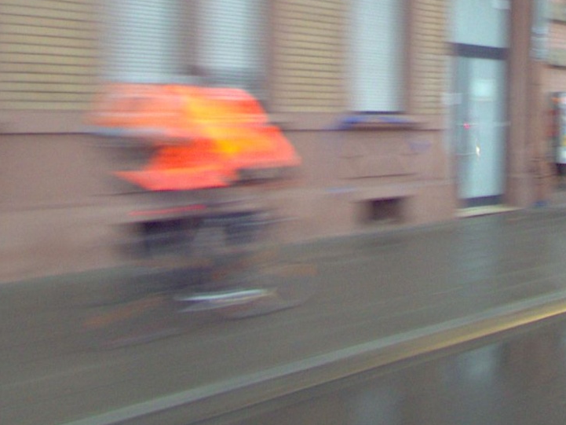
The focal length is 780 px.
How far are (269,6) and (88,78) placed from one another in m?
2.23

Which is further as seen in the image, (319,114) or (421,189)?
(421,189)

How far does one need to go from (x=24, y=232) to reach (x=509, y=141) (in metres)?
7.36

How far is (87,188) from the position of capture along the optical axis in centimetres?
689

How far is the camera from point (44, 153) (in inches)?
260

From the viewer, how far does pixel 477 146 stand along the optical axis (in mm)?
10996

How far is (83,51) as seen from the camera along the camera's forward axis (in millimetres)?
6707

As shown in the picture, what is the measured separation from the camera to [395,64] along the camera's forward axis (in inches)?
376

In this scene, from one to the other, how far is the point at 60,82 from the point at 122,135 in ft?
6.95

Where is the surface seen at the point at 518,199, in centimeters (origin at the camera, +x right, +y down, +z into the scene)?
(343, -19, 1133)

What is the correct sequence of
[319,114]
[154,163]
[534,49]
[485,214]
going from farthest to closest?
[534,49]
[485,214]
[319,114]
[154,163]

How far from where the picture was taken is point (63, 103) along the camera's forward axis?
666cm

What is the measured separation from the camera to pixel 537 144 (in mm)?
11323

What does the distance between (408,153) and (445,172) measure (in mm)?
794

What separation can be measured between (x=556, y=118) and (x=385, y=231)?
402 centimetres

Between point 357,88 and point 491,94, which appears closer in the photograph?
point 357,88

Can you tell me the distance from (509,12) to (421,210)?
3.51 meters

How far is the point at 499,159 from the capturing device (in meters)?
11.3

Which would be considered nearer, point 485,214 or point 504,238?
point 504,238

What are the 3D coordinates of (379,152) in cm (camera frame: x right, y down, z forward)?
(115, -69, 922)

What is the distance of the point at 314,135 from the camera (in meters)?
8.56

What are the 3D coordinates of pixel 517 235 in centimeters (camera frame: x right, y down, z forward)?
(270, 25, 898)

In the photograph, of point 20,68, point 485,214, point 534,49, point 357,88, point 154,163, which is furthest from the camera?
point 534,49
